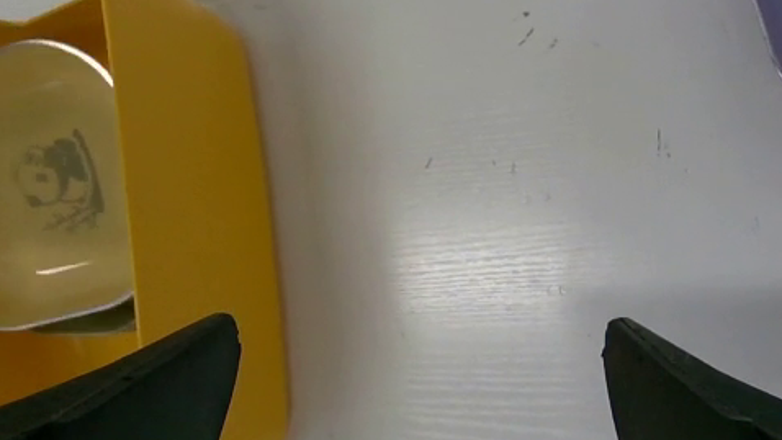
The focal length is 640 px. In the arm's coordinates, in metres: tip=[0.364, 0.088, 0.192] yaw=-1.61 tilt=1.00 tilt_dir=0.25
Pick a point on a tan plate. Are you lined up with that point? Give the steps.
Tan plate: pixel (15, 211)
Where the gripper would land if lowered vertically: (581, 309)
Offset right in the picture: about -0.313 m
Offset up in the picture: about 0.055 m
Picture right, in the arm's axes = (cos(yaw), sin(yaw)) = (cos(-1.61), sin(-1.61)) = (-0.039, -0.999)
Picture up, in the arm's axes = (-sin(yaw), cos(yaw)) = (0.999, -0.039)
Move = offset right * picture right + offset up * picture up = -0.313 * (-0.039, -0.999) + 0.055 * (0.999, -0.039) = (0.067, 0.311) m
New position = tip + move = (0.364, 0.088) + (0.067, 0.311) = (0.431, 0.399) m
Distance to move = sqrt(0.067^2 + 0.311^2) = 0.318 m
Lined up (within 0.02 m)? 0.318 >= 0.02, so no
